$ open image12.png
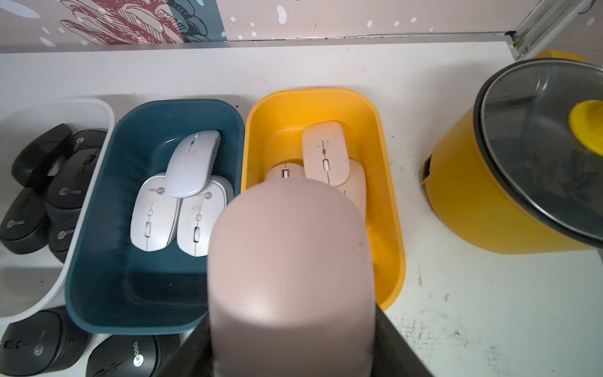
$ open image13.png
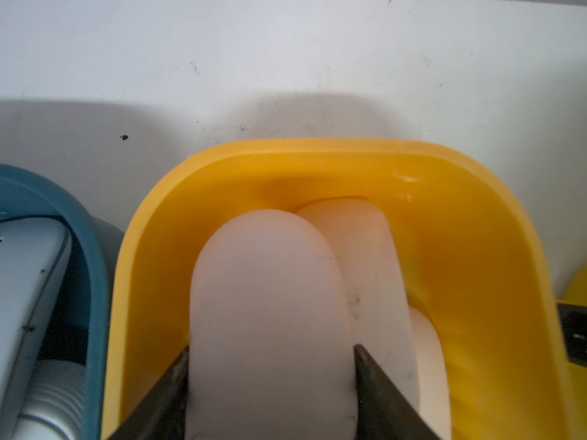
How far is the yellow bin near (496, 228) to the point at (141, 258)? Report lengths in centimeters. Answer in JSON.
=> {"value_cm": 14.8}
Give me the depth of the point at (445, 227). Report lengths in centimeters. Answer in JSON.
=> {"value_cm": 13.8}
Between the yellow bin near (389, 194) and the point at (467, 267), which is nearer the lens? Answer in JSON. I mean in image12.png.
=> {"value": "yellow bin near (389, 194)"}
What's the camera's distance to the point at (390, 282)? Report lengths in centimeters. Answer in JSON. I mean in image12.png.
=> {"value_cm": 22.2}
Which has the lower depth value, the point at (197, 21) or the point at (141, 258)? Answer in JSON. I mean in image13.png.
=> {"value": "point at (141, 258)"}
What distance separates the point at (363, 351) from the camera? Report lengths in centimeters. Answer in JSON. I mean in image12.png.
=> {"value_cm": 6.8}
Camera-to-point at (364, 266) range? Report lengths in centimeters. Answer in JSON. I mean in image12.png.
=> {"value_cm": 7.0}
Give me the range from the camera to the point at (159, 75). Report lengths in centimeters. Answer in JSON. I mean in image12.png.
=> {"value_cm": 38.4}
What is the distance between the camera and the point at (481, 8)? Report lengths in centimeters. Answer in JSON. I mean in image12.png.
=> {"value_cm": 39.8}
